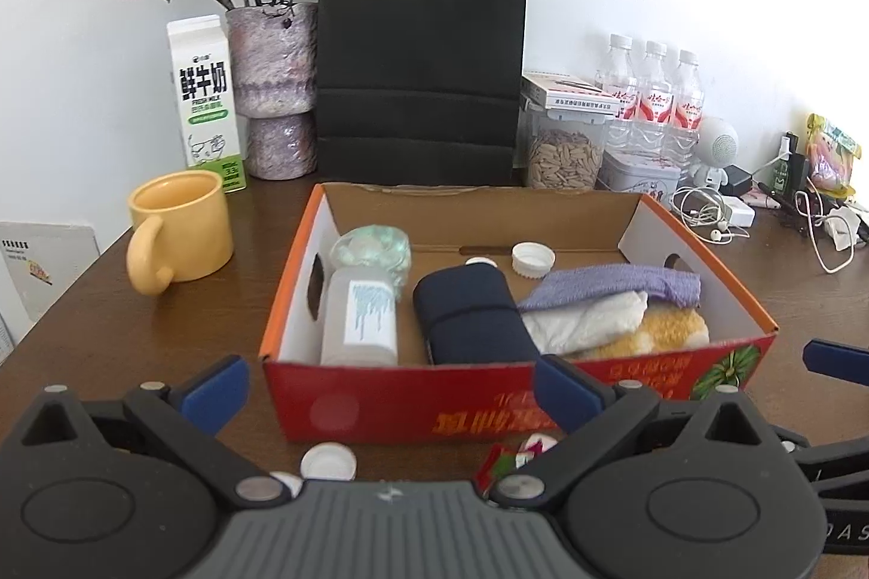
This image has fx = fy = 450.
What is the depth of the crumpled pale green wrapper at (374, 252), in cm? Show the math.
Physical size ~ 5.8 cm
Endpoints: (341, 236), (409, 269)
Size in pixels = sqrt((409 - 341)**2 + (269 - 236)**2) = 76 px
Distance from the camera = focal length * physical size / size in pixels = 450 * 5.8 / 76 = 34.3 cm
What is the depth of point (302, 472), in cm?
21.7
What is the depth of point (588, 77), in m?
0.59
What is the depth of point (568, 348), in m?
0.27
